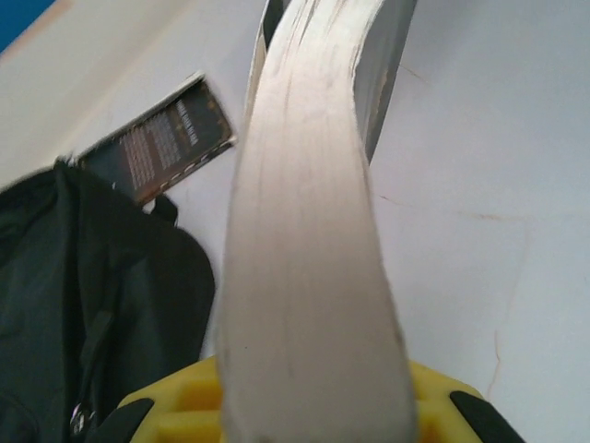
* **the spot at 573,164 z distance from camera:** 236mm.
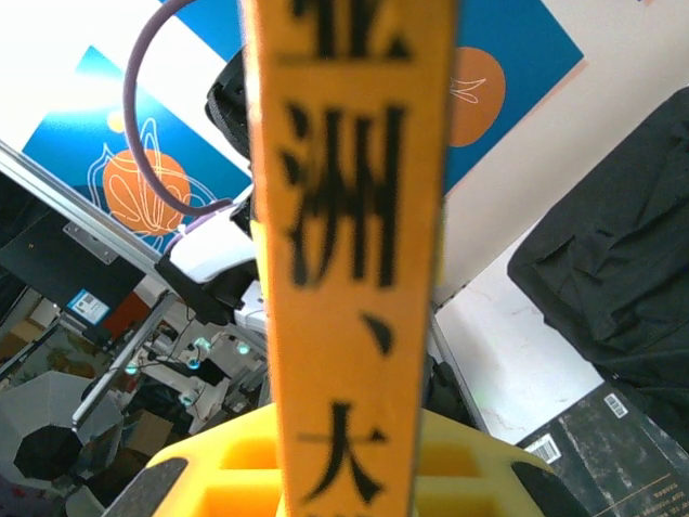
* **the spot at 205,195 z distance from camera:** 778mm.
